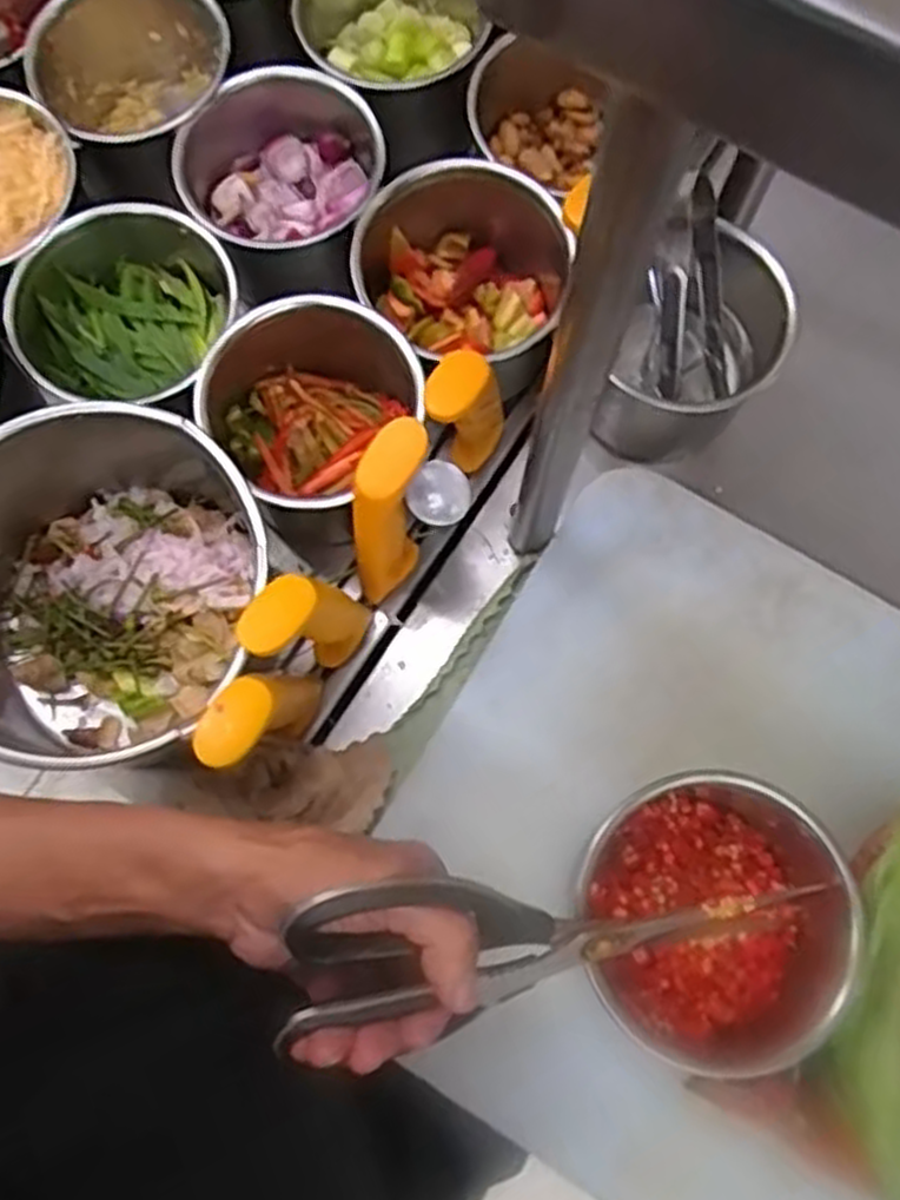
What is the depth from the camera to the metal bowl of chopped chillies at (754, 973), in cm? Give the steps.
Opposite edges: (719, 772), (719, 1079)
Physical size across the view: about 14.7 cm
Size in pixels = 1079 - 772 = 307 px
Focal length: about 930 px
Distance from the camera = focal length * physical size / size in pixels = 930 * 14.7 / 307 = 44.5 cm
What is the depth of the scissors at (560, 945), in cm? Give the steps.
Opposite edges: (291, 1016), (783, 910)
Physical size across the view: about 21.0 cm
Size in pixels = sqrt((783 - 291)^2 + (1016 - 910)^2) = 503 px
Distance from the camera = focal length * physical size / size in pixels = 930 * 21.0 / 503 = 38.8 cm
